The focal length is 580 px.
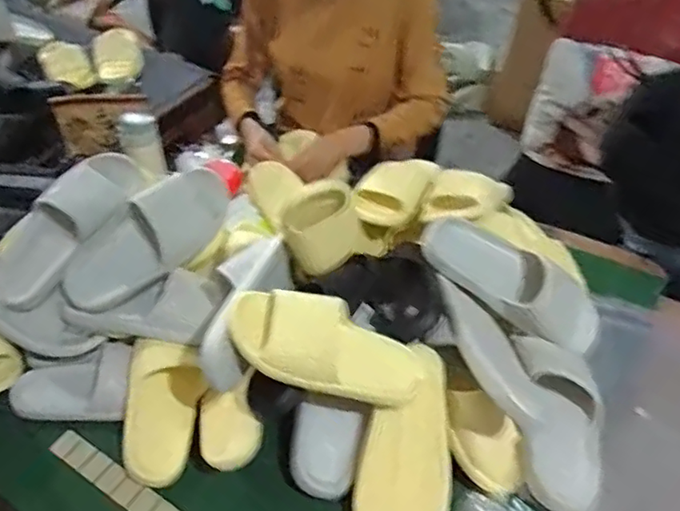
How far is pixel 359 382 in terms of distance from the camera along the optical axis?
0.676 m

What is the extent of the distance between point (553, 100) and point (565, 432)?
3.485 feet

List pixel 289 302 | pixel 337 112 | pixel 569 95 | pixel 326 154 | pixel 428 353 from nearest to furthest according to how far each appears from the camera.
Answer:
pixel 289 302 → pixel 428 353 → pixel 326 154 → pixel 337 112 → pixel 569 95

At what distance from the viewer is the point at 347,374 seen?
667mm

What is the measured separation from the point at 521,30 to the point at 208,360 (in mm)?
1888

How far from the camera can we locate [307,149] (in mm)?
1122

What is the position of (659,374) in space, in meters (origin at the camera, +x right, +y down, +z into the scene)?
(0.502, 0.194, 1.005)

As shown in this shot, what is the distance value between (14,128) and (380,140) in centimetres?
70.1

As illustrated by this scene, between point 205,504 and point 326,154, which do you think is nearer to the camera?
point 205,504

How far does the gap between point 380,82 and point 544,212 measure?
0.588 m

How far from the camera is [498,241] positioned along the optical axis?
0.877 meters

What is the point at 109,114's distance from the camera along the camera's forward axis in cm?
99.2

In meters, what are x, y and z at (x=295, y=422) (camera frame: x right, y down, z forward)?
(-0.058, 0.214, 0.730)

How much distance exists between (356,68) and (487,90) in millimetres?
1230

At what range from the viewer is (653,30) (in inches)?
57.92

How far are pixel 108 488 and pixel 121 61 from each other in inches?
36.49

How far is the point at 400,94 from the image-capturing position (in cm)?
119.0

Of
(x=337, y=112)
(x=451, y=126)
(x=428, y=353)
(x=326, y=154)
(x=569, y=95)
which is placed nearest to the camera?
(x=428, y=353)

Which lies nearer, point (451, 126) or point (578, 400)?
point (578, 400)

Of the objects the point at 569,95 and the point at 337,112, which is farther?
the point at 569,95

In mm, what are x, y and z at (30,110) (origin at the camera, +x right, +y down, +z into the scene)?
(-596, -280, 1066)

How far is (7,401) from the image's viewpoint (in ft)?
2.549

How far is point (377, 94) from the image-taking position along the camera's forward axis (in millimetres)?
1208
